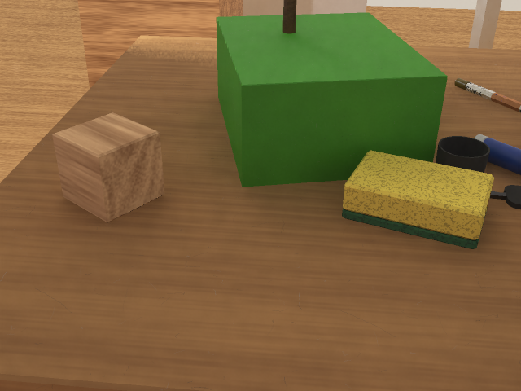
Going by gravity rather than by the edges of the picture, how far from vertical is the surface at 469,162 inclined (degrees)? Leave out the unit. 1
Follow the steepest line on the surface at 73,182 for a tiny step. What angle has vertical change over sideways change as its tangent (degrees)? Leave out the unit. 90
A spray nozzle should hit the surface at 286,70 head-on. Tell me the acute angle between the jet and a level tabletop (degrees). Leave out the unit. 90
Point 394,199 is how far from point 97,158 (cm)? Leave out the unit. 18.5
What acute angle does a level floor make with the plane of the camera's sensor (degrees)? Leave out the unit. 60
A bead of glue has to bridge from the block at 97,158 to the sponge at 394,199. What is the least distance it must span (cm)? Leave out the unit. 12.4
